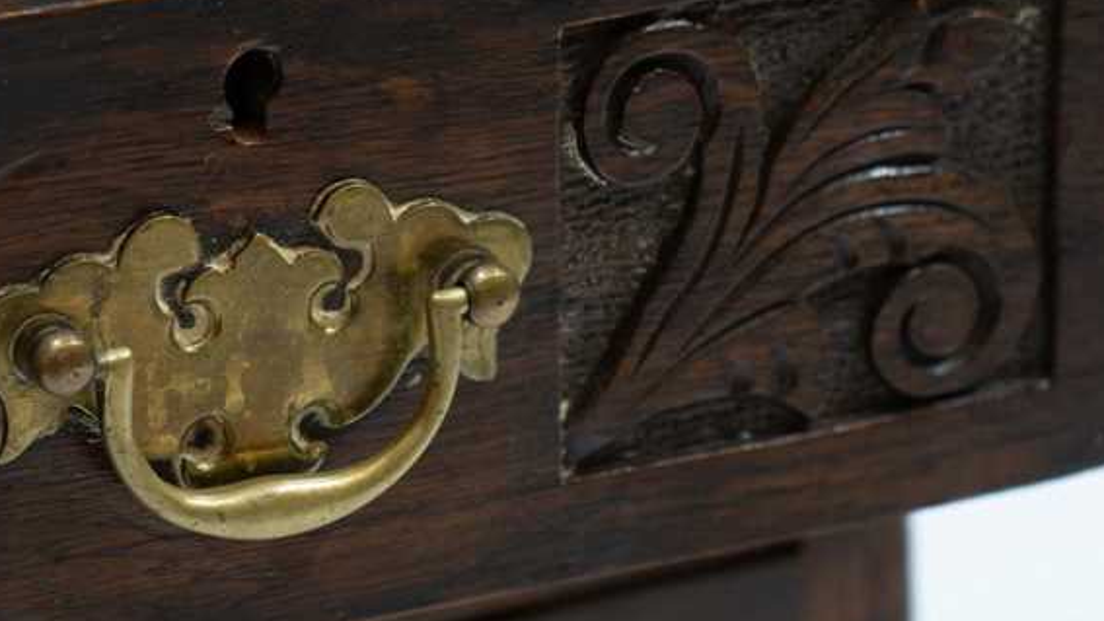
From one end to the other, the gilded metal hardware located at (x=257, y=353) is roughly 0.086 m.
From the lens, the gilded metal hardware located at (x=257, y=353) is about 1.061 m away.
